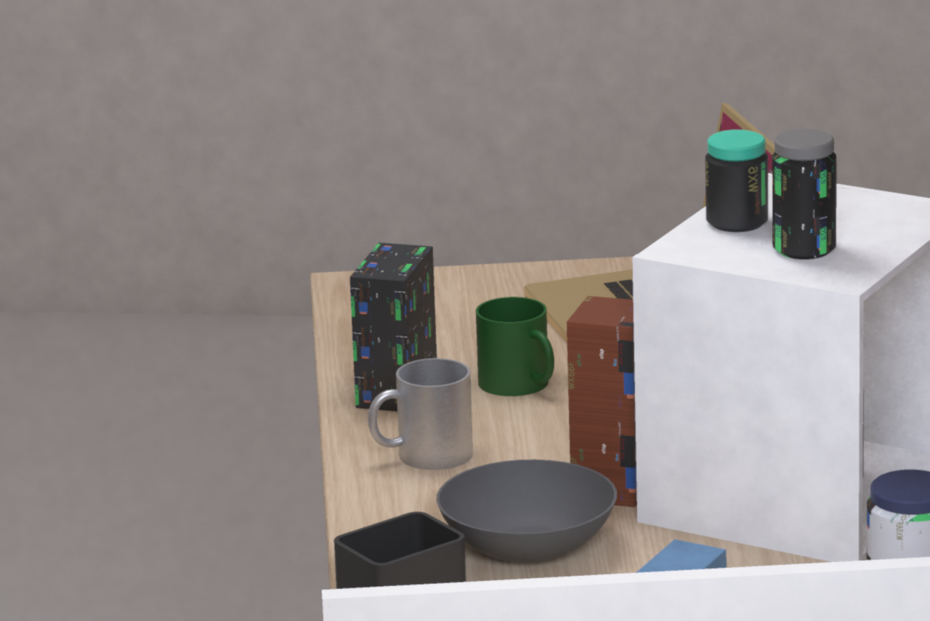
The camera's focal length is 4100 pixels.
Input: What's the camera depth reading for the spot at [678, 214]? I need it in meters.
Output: 6.99 m
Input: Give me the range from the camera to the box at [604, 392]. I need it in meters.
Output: 4.36 m
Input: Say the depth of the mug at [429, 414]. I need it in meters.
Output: 4.48 m
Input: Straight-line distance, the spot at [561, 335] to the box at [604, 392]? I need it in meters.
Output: 0.49 m
